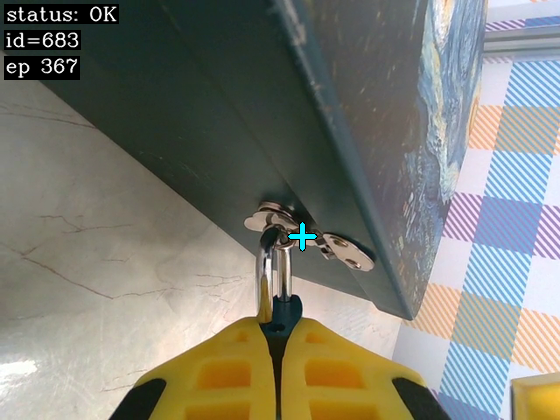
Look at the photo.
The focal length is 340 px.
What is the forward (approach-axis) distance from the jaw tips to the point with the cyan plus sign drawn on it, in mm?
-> 14 mm
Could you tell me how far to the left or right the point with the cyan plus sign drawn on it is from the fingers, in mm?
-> right by 7 mm
